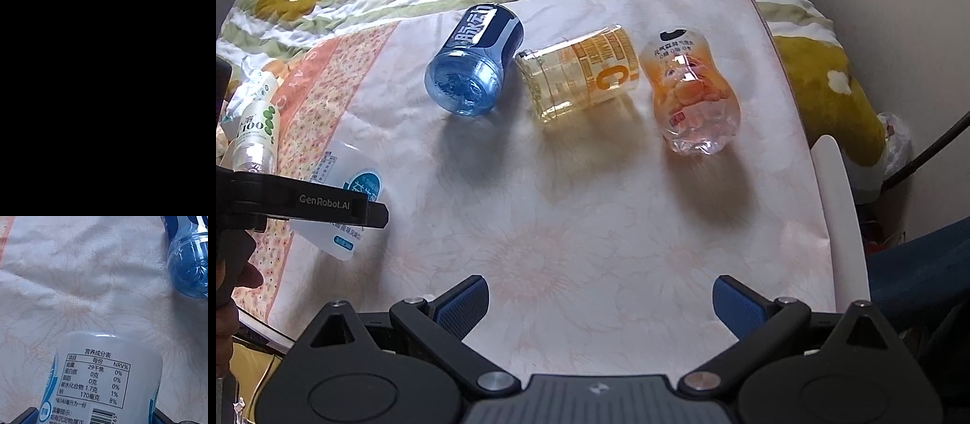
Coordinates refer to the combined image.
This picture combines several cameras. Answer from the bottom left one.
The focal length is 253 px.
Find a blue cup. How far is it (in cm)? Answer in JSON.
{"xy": [202, 242], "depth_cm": 15.0}
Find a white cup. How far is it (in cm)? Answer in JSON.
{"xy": [97, 408], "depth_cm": 10.5}
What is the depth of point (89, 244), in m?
0.21
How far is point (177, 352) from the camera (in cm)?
18.1
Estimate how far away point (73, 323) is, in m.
0.18
